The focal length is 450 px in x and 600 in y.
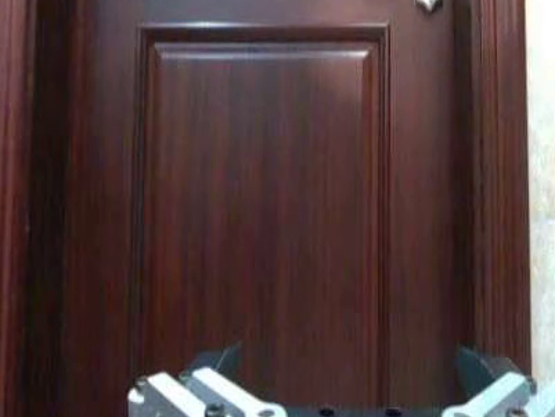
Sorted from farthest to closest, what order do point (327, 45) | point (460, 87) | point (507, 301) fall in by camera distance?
point (327, 45), point (460, 87), point (507, 301)

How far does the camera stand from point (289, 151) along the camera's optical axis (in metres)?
0.774

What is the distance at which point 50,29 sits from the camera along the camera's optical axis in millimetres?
767

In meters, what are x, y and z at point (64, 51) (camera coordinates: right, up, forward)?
(-0.356, 0.198, 0.800)

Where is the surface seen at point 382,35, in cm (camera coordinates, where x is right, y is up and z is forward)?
(18.2, 22.3, 76.0)

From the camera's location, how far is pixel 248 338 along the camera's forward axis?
76.8 cm

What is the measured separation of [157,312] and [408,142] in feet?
1.574

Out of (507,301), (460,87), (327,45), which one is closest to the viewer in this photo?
(507,301)

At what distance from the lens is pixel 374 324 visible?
0.740 meters

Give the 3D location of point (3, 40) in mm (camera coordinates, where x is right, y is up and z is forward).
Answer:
(-406, 188, 719)

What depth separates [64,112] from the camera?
0.801 metres

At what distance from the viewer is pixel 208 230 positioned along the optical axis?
787mm

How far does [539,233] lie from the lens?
2.031 feet

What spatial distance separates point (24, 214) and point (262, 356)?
398mm

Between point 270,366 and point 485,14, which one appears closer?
point 485,14

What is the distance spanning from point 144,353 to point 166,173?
0.762ft

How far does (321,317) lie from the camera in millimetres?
754

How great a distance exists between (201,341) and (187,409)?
655 millimetres

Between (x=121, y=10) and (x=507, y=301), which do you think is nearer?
(x=507, y=301)

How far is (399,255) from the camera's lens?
0.738m

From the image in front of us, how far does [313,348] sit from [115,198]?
38.9 cm

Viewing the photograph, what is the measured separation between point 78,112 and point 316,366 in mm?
523

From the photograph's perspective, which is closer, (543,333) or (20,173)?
(543,333)
